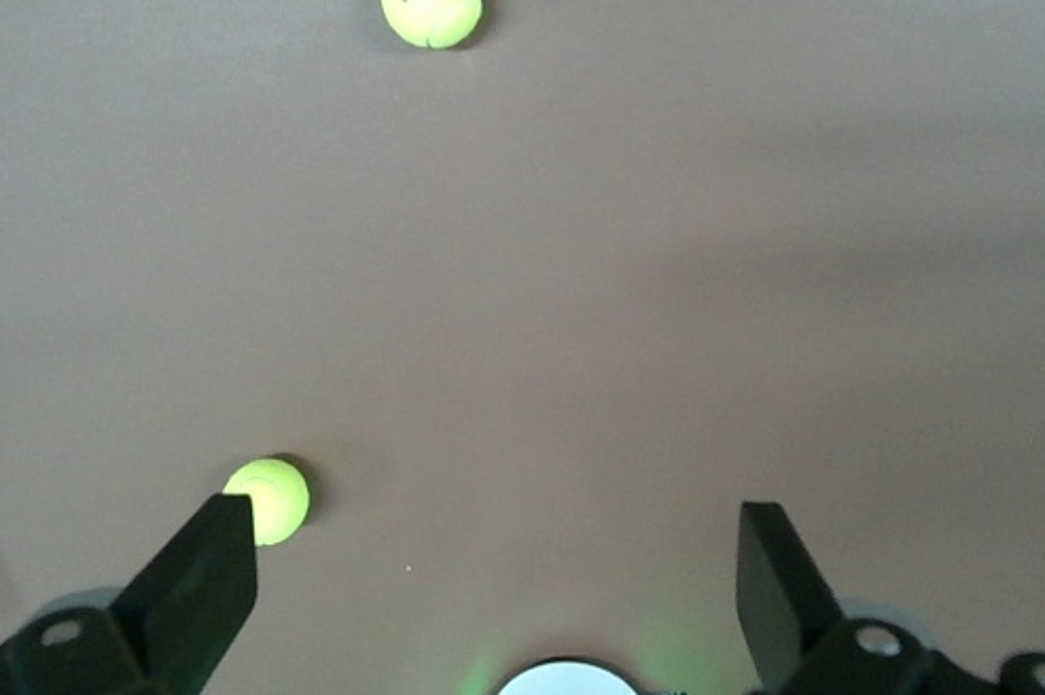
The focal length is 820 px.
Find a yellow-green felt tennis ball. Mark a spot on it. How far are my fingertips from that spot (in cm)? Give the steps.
Where the fingertips would meet: pixel (497, 548), depth ≈ 16.4 cm
Yellow-green felt tennis ball: pixel (272, 482), depth ≈ 64.7 cm
Ahead = object depth - fingertip depth = 64.7 - 16.4 = 48.3 cm
Right of the fingertips ≈ -20.9 cm
Down from the fingertips ≈ 13.1 cm
Straight-line distance = √(ahead² + right² + down²) = √(48.3² + (-20.9)² + 13.1²) = 54.2 cm
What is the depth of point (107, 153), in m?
0.631
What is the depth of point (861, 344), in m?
0.651
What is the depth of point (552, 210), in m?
0.633
